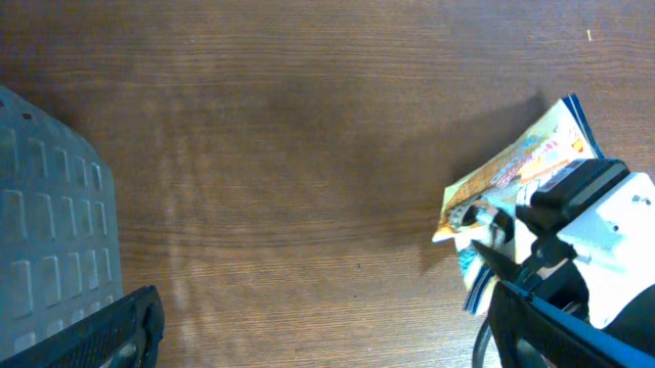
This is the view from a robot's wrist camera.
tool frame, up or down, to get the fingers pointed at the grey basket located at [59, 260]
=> down
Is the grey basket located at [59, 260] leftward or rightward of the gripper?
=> left
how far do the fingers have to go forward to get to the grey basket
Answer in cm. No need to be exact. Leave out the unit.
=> 10
